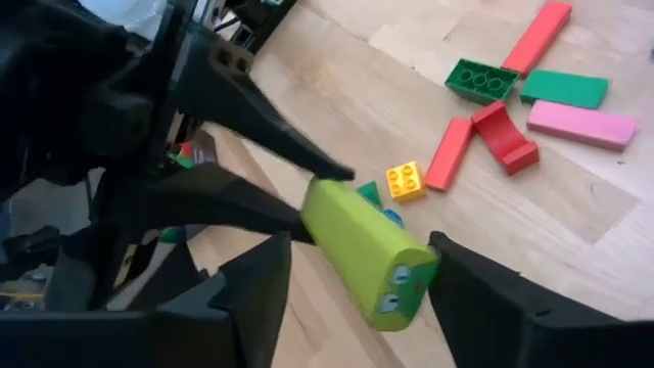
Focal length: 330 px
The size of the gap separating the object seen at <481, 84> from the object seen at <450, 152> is 1.9 centimeters.
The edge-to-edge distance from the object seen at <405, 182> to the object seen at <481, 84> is 8.2 centimeters.
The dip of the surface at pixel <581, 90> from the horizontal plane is 4°.
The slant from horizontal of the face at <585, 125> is 2°.
